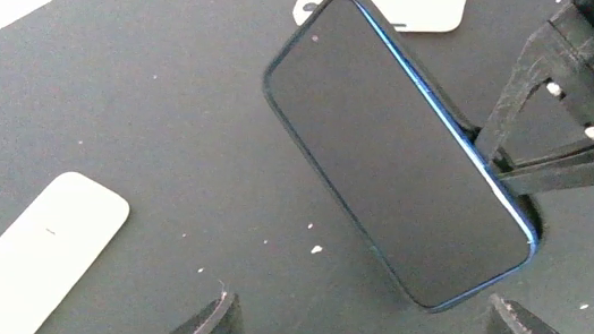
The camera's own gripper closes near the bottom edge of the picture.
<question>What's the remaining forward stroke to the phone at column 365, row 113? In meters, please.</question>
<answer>0.123</answer>
